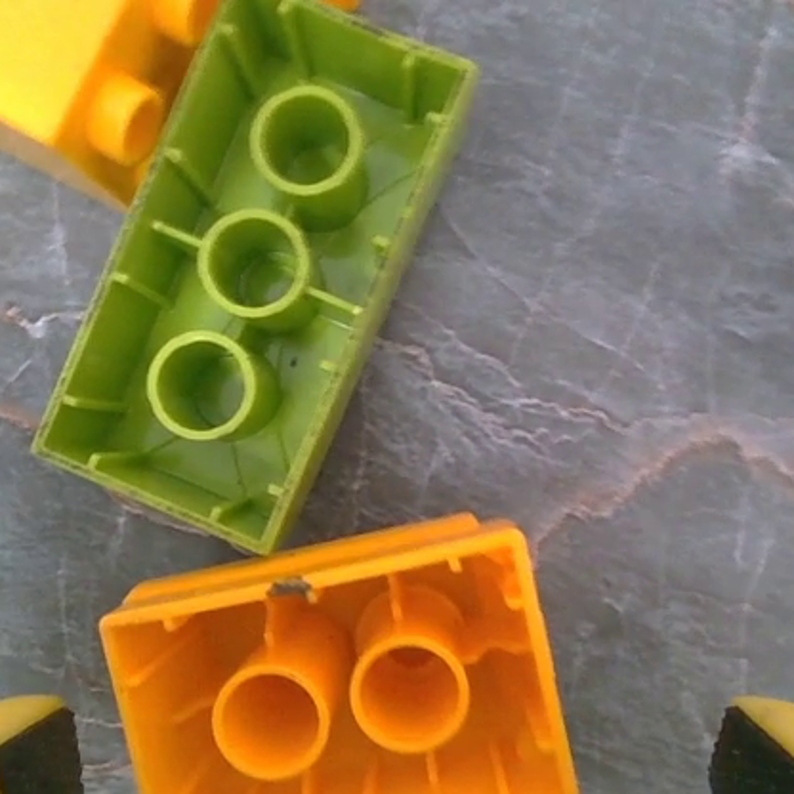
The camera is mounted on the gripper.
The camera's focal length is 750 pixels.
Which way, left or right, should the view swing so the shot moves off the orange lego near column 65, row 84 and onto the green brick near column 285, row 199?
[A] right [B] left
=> A
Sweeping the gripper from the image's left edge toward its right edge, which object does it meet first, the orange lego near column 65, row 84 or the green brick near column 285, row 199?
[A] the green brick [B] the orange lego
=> B
